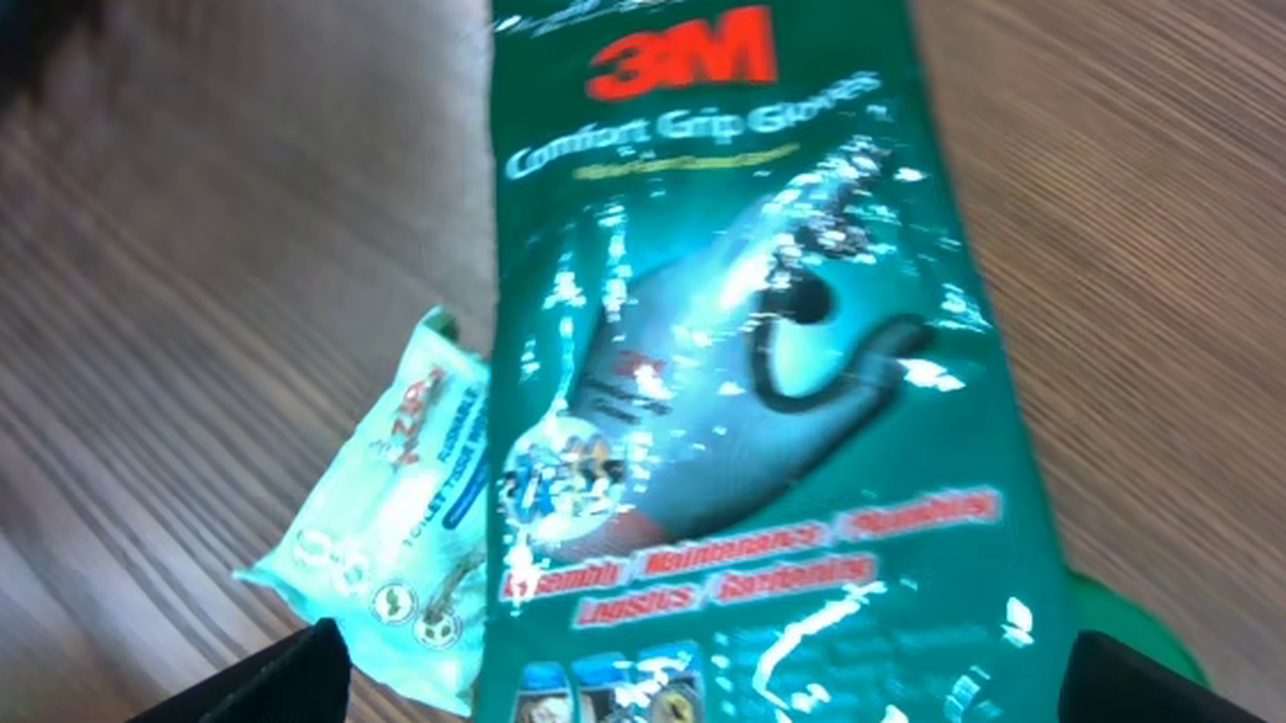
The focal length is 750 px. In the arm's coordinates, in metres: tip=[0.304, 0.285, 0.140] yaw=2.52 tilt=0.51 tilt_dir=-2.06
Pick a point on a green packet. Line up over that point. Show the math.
Green packet: pixel (786, 605)
Going straight down, the gripper lands at: (729, 571)
Gap right in the image ≈ 0.013 m
Gap up in the image ≈ -0.006 m
Image right, in the arm's axes = (cos(yaw), sin(yaw)) = (cos(2.52), sin(2.52)) = (-0.813, 0.582)
Image up, in the arm's axes = (-sin(yaw), cos(yaw)) = (-0.582, -0.813)
Move = gap right * image right + gap up * image up = 0.013 * (-0.813, 0.582) + (-0.006) * (-0.582, -0.813) = (-0.007, 0.012) m
Target = tip + move = (0.304, 0.285) + (-0.007, 0.012) = (0.297, 0.297) m
Distance to move = sqrt((-0.007)^2 + 0.012^2) = 0.014 m
Lined up before the move (within 0.02 m)? 0.014 < 0.02, so yes
